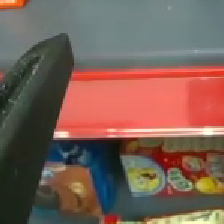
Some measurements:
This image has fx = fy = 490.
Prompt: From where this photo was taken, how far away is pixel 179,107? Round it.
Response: 0.27 m, roughly.

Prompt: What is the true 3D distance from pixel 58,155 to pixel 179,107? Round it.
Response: Straight line: 0.38 m.

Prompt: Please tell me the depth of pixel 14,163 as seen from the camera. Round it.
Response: Approximately 0.10 m.

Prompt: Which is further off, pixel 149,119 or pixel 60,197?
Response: I think pixel 60,197.

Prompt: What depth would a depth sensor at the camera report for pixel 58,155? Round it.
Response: The depth is 0.63 m.

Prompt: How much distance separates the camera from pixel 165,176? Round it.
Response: Looks like 0.65 m.

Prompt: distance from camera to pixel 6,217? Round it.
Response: 0.10 m or so.

